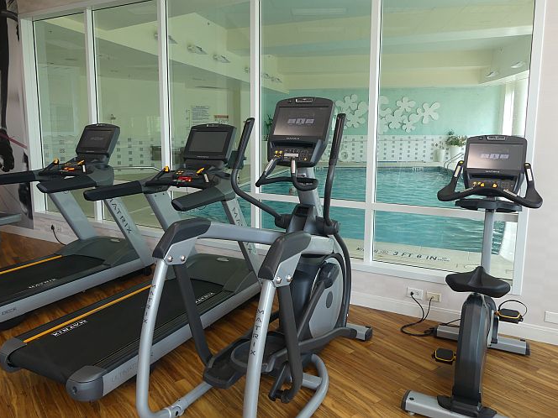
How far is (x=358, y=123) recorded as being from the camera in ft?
12.4

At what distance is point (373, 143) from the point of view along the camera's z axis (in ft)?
12.0

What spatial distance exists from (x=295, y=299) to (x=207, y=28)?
3.21 metres

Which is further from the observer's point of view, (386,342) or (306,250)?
(386,342)

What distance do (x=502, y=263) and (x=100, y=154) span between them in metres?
3.39

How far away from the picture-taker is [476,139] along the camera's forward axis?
269cm

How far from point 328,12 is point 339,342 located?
2734 mm

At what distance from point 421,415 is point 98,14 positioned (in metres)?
5.08

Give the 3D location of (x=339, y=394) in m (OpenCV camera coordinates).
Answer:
(0.33, 1.02, 2.50)

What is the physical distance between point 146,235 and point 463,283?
11.6ft

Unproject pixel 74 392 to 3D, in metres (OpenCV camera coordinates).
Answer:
(-1.02, 0.91, 2.25)

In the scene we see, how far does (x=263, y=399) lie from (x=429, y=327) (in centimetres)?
149

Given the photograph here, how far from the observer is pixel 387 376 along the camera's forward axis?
2705 millimetres

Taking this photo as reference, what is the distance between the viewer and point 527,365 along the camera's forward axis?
2.83m

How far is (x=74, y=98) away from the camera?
5.57 metres

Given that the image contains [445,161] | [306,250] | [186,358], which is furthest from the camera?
[445,161]

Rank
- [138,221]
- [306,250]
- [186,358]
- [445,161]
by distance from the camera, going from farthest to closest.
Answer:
[138,221]
[445,161]
[186,358]
[306,250]

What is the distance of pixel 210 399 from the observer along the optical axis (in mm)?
2447

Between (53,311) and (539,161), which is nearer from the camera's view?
(539,161)

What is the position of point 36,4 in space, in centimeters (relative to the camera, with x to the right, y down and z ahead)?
(-287, -242, 534)

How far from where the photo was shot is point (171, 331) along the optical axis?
2.83 m

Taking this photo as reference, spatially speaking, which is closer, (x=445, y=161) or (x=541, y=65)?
(x=541, y=65)

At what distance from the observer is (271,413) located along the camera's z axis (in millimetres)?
2336
